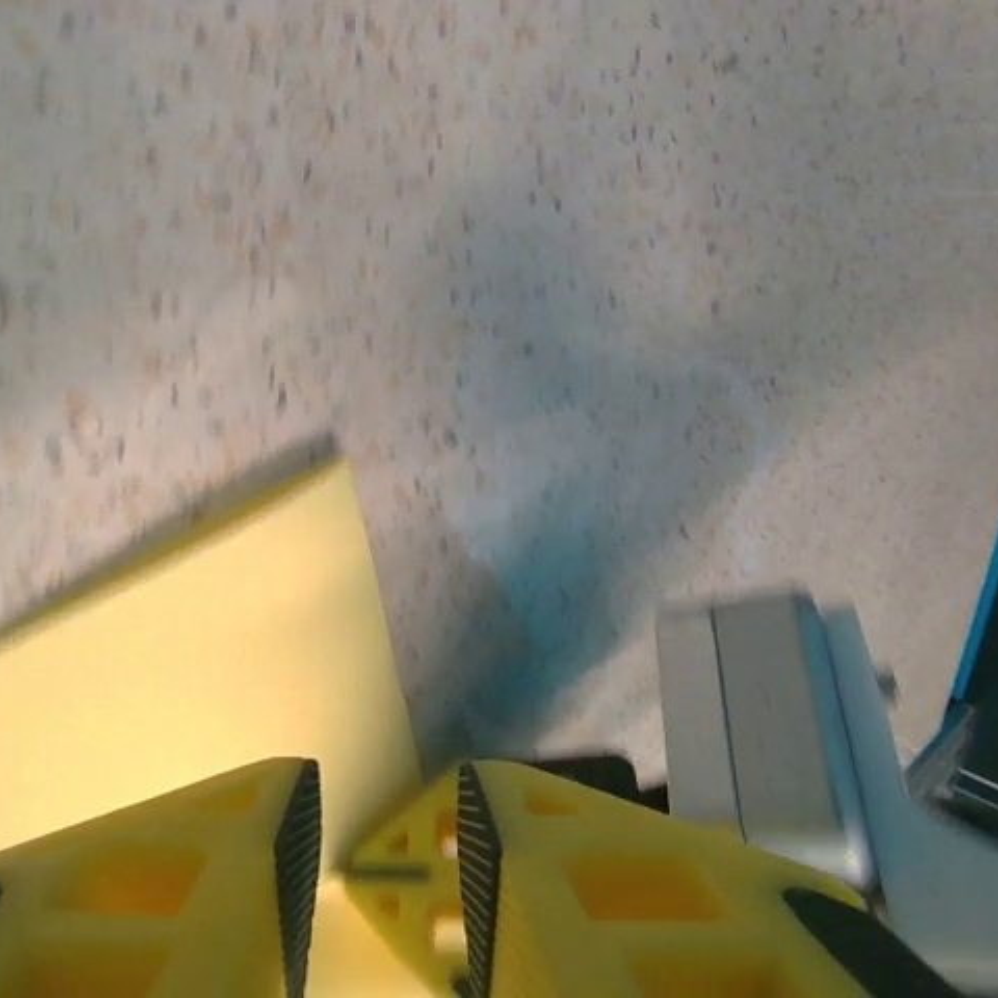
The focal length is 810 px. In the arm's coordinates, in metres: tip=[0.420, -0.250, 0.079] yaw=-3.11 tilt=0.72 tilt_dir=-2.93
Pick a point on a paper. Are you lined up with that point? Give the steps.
Paper: at (171, 666)
Spot straight below the gripper: (147, 599)
Offset right in the picture ≈ 0.003 m
Offset up in the picture ≈ -0.014 m
Picture right, in the arm's axes = (cos(yaw), sin(yaw)) = (cos(-3.11), sin(-3.11)) = (-1.000, -0.032)
Picture up, in the arm's axes = (-sin(yaw), cos(yaw)) = (0.032, -1.000)
Move = offset right · picture right + offset up · picture up = 0.003 · (-1.000, -0.032) + (-0.014) · (0.032, -1.000) = (-0.003, 0.014) m
Goal = tip + move = (0.420, -0.250) + (-0.003, 0.014) = (0.417, -0.236) m
Distance to move = √((-0.003)² + 0.014²) = 0.014 m
Lined up (within 0.02 m)? 0.014 < 0.02, so yes
